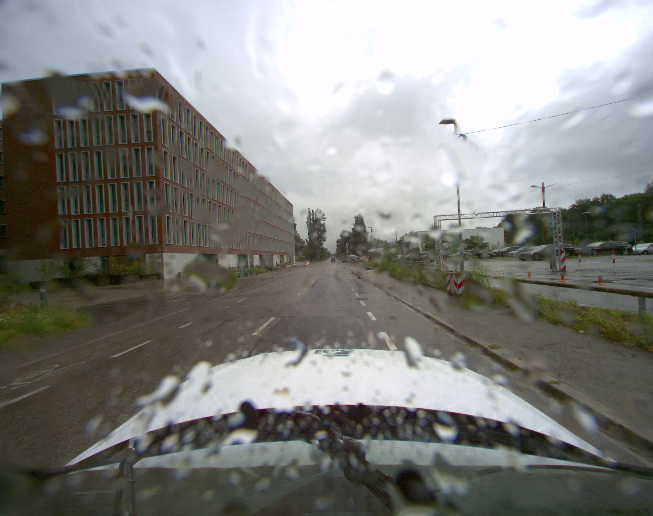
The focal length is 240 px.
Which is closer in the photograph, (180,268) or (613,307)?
(613,307)

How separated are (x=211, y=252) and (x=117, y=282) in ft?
43.2

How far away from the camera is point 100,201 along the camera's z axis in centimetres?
2509

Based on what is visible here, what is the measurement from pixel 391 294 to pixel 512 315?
5.11 meters

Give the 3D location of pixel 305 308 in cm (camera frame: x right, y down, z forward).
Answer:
(-81, 166, 788)

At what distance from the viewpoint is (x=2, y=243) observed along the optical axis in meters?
30.2

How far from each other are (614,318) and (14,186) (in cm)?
4392

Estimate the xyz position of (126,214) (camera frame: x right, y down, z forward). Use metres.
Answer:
(-20.57, -4.23, 24.60)

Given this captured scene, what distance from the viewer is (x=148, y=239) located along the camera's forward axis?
24.5 m

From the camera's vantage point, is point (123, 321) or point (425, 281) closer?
point (123, 321)

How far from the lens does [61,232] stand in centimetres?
2506

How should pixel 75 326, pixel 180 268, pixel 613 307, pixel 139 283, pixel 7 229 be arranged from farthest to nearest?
pixel 7 229, pixel 180 268, pixel 139 283, pixel 75 326, pixel 613 307

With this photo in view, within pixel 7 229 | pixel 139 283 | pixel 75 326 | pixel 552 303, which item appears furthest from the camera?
pixel 7 229

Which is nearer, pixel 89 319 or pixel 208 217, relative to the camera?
pixel 89 319

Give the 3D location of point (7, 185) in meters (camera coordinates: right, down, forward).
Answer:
(-33.84, -7.37, 25.52)

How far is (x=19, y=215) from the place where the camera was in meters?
25.3

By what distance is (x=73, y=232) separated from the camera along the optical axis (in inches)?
983

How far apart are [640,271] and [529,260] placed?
1479 cm

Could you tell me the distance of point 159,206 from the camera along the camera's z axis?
24553 mm

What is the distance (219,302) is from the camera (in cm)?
1078

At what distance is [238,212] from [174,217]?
54.1ft

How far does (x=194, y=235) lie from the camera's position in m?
29.8

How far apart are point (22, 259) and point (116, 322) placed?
30986 mm
